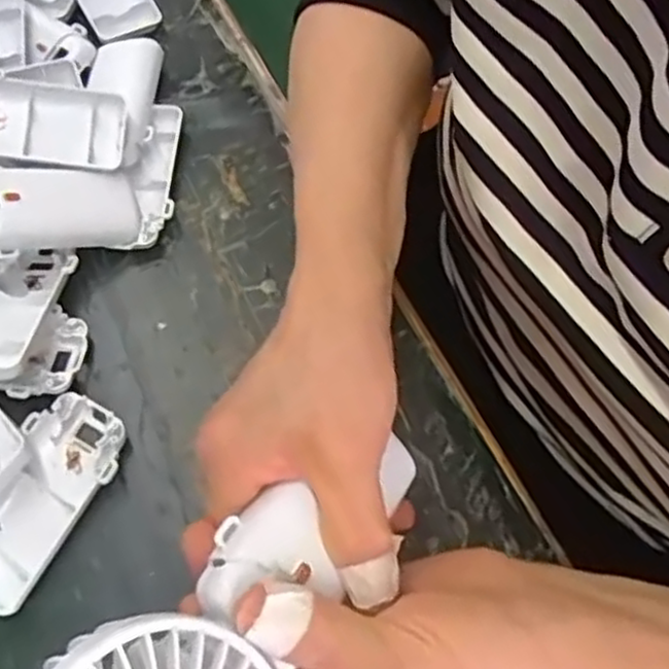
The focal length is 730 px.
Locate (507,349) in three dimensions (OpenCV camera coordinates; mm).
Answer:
(78, 5, 357)

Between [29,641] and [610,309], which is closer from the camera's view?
[610,309]

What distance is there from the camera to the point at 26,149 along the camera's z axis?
0.356m

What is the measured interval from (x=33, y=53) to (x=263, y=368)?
28.4 centimetres

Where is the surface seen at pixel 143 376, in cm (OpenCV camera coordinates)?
(-9.7, 2.0, 36.2)

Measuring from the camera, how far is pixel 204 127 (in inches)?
16.49

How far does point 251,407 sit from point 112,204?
0.571 ft

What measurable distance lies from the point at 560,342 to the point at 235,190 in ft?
0.661

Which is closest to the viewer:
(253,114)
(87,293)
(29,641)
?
(29,641)

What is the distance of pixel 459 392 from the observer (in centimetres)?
37.2

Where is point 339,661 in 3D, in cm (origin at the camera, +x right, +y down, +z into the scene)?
(-0.1, 9.5, 23.1)

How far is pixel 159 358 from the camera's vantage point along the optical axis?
36.6 cm

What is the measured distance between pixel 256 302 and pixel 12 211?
5.14 inches

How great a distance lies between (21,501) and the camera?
33.1 centimetres

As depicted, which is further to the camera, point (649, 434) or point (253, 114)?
point (253, 114)

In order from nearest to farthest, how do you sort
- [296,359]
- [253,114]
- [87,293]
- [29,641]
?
1. [296,359]
2. [29,641]
3. [87,293]
4. [253,114]

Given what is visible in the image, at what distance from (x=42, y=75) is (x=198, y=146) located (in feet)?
0.312

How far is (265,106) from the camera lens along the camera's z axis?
16.95 inches

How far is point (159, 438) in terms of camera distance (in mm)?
347

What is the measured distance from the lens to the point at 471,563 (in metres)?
0.276

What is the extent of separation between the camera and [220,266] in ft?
1.269

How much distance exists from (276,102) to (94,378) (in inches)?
7.83
